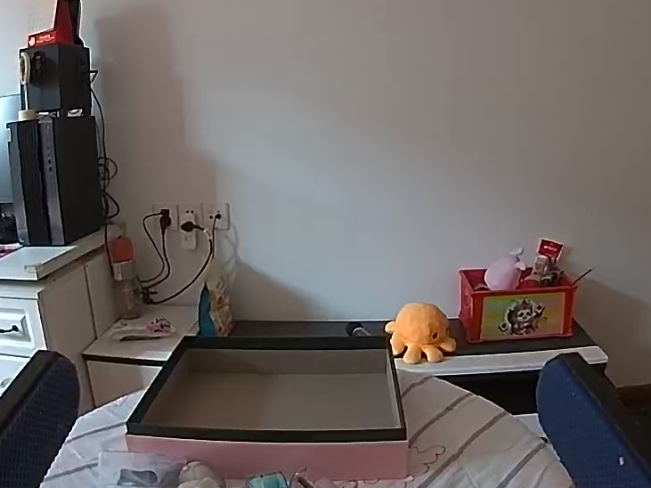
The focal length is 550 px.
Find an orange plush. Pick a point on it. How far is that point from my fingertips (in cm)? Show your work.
Where the fingertips would meet: at (309, 353), depth ≈ 12.9 cm
Orange plush: at (420, 329), depth ≈ 141.4 cm
Ahead = object depth - fingertip depth = 141.4 - 12.9 = 128.5 cm
Right of the fingertips ≈ 30.7 cm
Down from the fingertips ≈ 30.3 cm
Distance = sqrt(ahead^2 + right^2 + down^2) = sqrt(128.5^2 + 30.7^2 + 30.3^2) = 135.5 cm
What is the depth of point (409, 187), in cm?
166.8
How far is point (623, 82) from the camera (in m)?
1.56
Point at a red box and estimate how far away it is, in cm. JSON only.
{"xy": [529, 309], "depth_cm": 146.3}
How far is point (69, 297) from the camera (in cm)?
140.3
